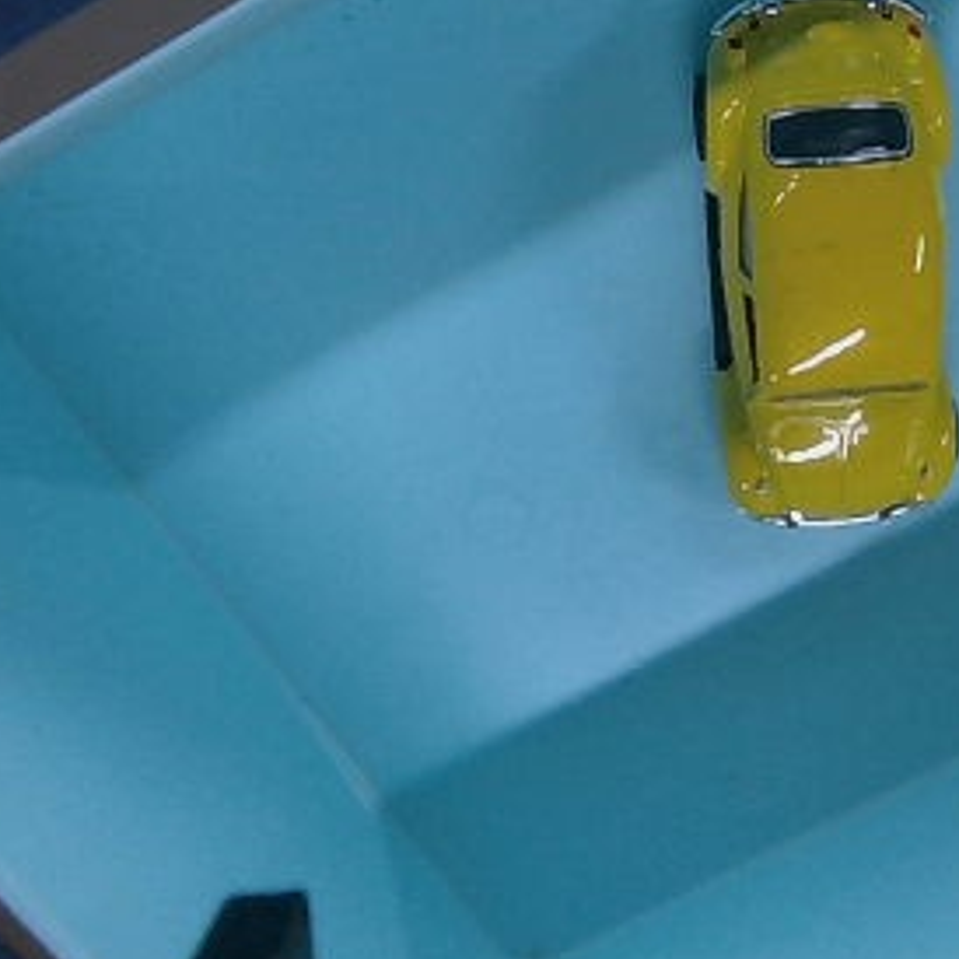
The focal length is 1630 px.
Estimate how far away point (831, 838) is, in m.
0.374
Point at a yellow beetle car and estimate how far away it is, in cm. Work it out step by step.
Location: (824, 113)
Edges: (711, 264), (944, 245)
Size in pixels = √((944 − 711)² + (264 − 245)²) = 234 px
Physical size ≈ 4.4 cm
Depth = focal length × physical size / size in pixels = 1630 × 4.4 / 234 = 30.6 cm
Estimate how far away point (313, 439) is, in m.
0.339
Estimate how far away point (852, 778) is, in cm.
37.5
